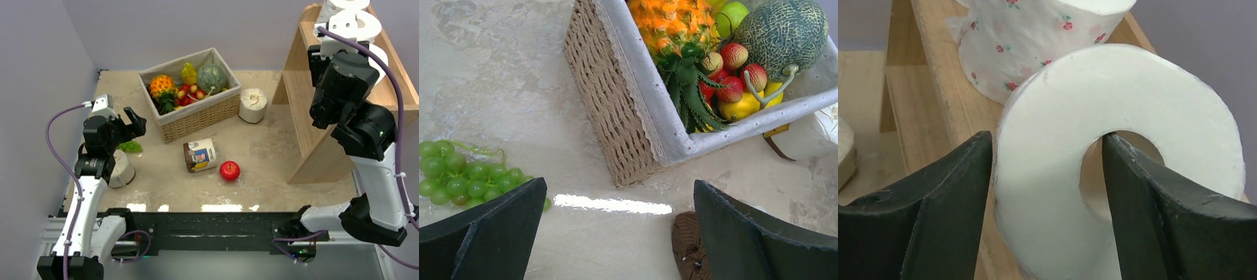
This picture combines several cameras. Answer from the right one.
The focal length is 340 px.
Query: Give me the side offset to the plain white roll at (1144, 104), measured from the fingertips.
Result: 1.5 in to the right.
